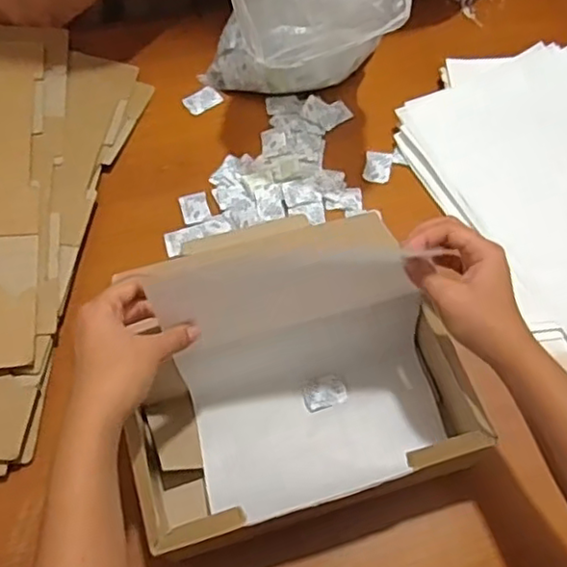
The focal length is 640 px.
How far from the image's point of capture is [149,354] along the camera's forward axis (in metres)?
0.453

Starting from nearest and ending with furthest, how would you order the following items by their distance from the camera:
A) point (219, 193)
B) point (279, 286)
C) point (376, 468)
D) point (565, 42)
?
point (376, 468) < point (279, 286) < point (219, 193) < point (565, 42)

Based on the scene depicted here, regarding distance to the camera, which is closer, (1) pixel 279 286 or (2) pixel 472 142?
(1) pixel 279 286

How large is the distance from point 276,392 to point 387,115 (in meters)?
0.358

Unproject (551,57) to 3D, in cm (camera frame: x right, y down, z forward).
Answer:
(32.6, -27.5, 75.8)

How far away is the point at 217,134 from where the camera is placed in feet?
2.455

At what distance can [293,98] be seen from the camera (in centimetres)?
76.3

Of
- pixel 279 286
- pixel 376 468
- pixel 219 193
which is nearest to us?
pixel 376 468

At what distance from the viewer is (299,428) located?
0.592m

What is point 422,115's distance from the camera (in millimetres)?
719

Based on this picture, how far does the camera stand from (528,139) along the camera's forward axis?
71.8cm

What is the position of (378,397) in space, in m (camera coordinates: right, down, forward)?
(0.089, 0.105, 0.594)

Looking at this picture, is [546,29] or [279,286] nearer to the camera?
[279,286]

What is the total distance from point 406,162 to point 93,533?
0.504m

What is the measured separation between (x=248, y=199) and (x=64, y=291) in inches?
8.27

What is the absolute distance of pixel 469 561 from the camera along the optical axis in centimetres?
54.2

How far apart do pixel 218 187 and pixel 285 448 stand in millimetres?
294

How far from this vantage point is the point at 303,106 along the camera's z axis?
749mm

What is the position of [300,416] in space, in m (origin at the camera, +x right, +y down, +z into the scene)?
(0.017, 0.123, 0.599)

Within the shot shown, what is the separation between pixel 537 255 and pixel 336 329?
219mm

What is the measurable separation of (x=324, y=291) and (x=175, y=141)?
262 millimetres

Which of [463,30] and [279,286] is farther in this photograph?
[463,30]

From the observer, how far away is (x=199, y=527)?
465mm
